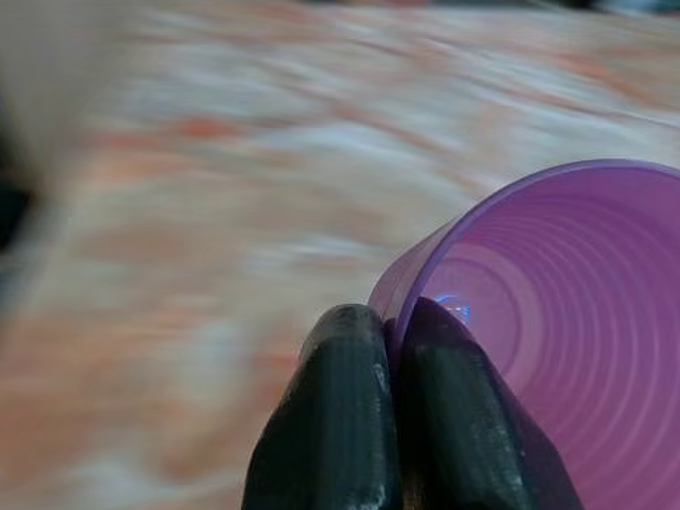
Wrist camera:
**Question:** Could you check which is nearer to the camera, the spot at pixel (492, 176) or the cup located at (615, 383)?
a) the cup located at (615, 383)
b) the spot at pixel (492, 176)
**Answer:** a

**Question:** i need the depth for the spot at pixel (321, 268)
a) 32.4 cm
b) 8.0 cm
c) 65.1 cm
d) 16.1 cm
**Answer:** a

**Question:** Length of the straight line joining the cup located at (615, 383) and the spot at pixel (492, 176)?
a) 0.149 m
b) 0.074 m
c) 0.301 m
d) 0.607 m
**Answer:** c

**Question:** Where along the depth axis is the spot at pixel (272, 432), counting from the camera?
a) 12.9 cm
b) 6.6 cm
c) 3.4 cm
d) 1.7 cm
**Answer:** b

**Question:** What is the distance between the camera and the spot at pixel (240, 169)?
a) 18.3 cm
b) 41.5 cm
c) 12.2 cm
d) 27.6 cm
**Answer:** b

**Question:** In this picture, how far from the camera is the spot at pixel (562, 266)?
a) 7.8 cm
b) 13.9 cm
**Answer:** b

